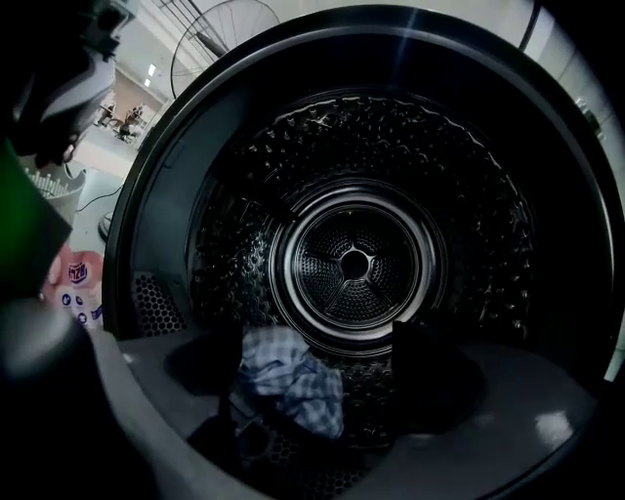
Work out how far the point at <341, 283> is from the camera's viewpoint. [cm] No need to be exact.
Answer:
Depth: 47 cm.
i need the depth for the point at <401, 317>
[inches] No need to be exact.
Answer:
About 15 in.
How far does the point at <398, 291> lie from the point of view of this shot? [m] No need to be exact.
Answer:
Around 0.41 m.
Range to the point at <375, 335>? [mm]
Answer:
The depth is 395 mm.
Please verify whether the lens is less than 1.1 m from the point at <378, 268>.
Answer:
yes
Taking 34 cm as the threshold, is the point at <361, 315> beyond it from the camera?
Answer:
yes
